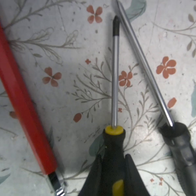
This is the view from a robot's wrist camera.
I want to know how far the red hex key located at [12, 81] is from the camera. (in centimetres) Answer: 8.5 centimetres
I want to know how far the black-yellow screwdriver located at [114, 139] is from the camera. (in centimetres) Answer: 8.1 centimetres
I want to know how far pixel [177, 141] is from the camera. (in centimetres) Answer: 7.6 centimetres
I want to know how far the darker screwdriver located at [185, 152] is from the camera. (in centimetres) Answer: 7.7 centimetres
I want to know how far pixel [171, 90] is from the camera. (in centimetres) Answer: 8.8 centimetres
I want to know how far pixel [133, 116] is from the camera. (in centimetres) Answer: 9.4 centimetres
